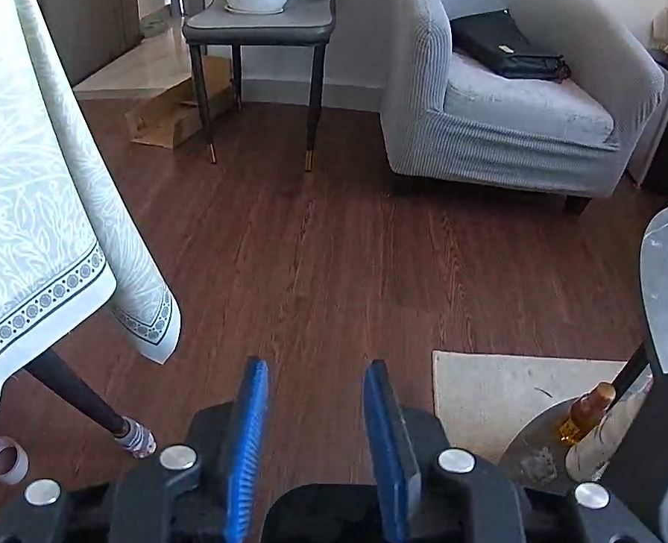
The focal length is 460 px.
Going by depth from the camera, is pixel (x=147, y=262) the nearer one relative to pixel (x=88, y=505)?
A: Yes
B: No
B

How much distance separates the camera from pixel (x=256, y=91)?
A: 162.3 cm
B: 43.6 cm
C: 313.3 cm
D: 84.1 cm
A

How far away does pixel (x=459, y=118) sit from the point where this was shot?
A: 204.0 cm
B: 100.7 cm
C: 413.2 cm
B

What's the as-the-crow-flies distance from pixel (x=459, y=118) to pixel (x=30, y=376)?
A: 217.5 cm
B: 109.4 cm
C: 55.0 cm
B

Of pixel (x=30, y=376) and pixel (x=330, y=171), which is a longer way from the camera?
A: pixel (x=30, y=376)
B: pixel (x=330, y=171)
B

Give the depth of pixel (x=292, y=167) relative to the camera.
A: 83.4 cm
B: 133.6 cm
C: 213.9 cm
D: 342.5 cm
B

